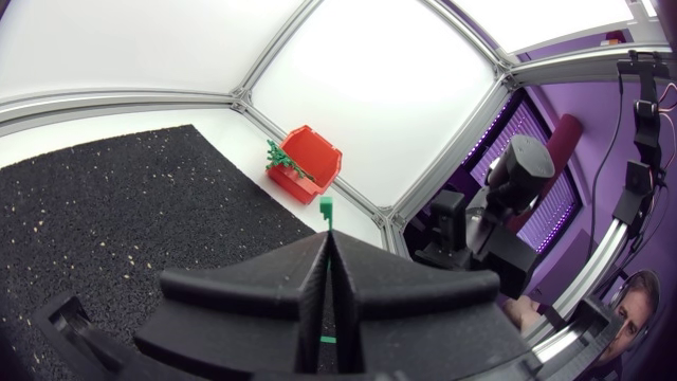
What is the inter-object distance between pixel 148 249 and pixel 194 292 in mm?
243

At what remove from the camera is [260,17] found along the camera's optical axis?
1.934ft

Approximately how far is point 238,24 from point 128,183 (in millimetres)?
518

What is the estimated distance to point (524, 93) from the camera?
80.73 inches

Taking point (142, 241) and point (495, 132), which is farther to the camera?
point (495, 132)

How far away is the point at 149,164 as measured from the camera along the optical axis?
29.1 centimetres

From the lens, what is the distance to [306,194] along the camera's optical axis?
56.3 centimetres

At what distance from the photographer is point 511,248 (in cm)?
15.3

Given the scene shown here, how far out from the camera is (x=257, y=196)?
1.475 feet

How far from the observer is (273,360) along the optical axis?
29mm

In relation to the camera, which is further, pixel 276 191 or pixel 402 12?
pixel 402 12

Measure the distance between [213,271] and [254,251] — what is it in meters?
0.304

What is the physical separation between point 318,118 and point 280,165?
0.349m

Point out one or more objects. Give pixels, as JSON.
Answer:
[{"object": "red box", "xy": [308, 164]}]

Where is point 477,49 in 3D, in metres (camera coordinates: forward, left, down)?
(0.677, -0.551, -0.457)

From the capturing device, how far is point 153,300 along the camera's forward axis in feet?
0.524

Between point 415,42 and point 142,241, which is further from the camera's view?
point 415,42

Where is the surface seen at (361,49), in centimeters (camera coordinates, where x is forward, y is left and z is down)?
(74.3, -11.2, -42.5)
